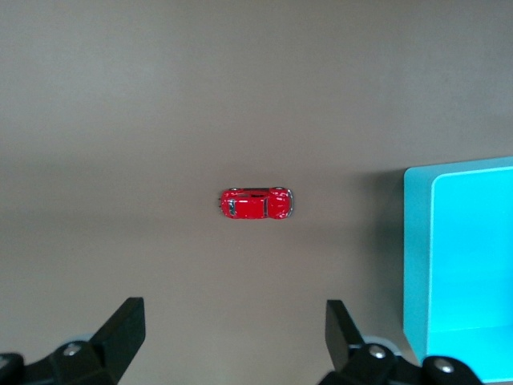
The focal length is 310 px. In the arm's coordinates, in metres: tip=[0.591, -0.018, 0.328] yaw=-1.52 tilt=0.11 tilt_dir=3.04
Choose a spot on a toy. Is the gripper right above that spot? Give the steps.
Toy: at (241, 204)
Spot straight below the gripper: (252, 185)
Gap right in the picture ≈ -0.016 m
Gap up in the picture ≈ -0.023 m
Picture right, in the arm's axes = (cos(yaw), sin(yaw)) = (cos(-1.52), sin(-1.52)) = (0.051, -0.999)
Picture up, in the arm's axes = (-sin(yaw), cos(yaw)) = (0.999, 0.051)
Move = gap right · picture right + gap up · picture up = -0.016 · (0.051, -0.999) + (-0.023) · (0.999, 0.051) = (-0.024, 0.015) m
New position = tip + move = (0.591, -0.018) + (-0.024, 0.015) = (0.567, -0.003) m
Distance to move = √((-0.024)² + 0.015²) = 0.028 m
Lined up (within 0.02 m)? 0.028 ≥ 0.02, so no
